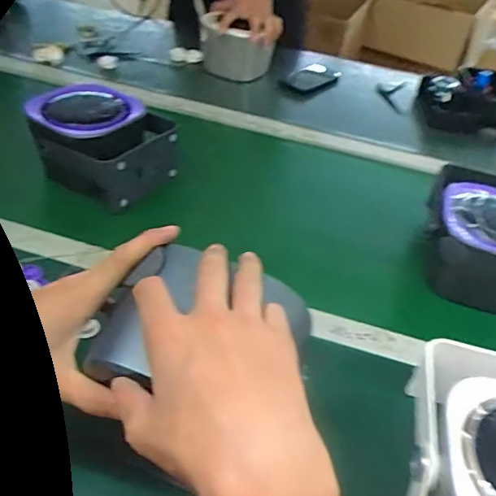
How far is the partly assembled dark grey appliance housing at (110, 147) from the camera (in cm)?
74.8
